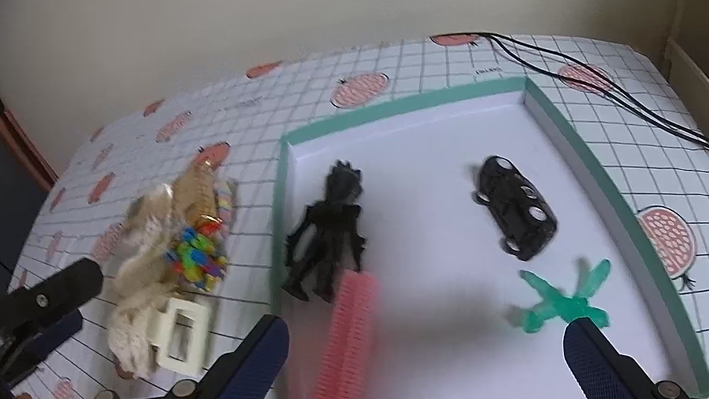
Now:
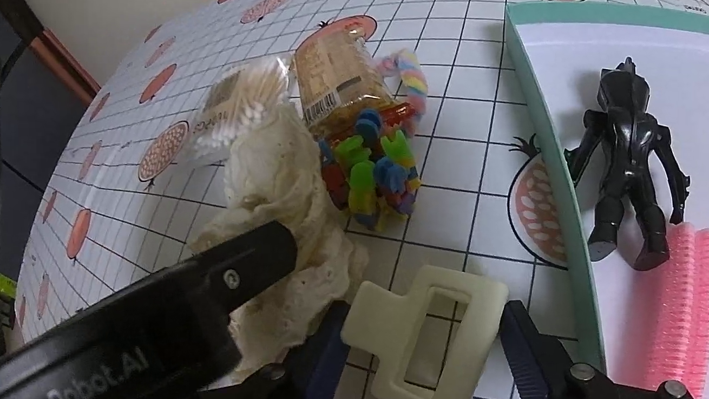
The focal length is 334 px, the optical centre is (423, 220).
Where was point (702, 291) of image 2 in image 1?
[350, 313]
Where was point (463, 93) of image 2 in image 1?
[261, 202]
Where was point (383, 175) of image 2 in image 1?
[194, 260]
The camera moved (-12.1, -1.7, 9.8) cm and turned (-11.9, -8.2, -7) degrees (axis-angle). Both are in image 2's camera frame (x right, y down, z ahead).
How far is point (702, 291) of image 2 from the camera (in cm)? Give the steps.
Same point in image 1: (350, 313)
Lens distortion: too large to triangulate
Estimated depth ≈ 8.9 cm
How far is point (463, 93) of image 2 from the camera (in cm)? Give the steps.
Same point in image 1: (261, 202)
Lens distortion: too large to triangulate
Estimated depth ≈ 18.0 cm
